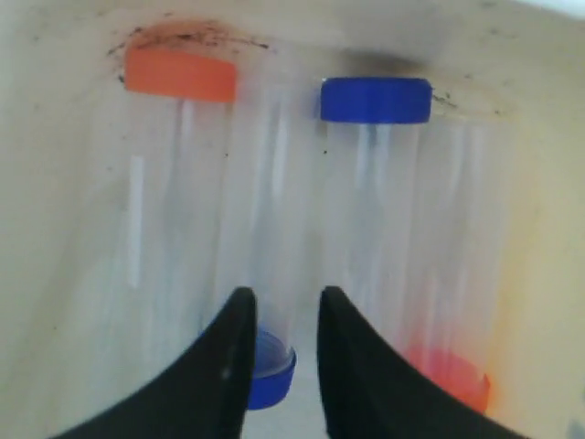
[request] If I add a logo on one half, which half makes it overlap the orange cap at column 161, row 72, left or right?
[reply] Left.
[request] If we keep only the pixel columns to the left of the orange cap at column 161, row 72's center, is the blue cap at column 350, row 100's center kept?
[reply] No.
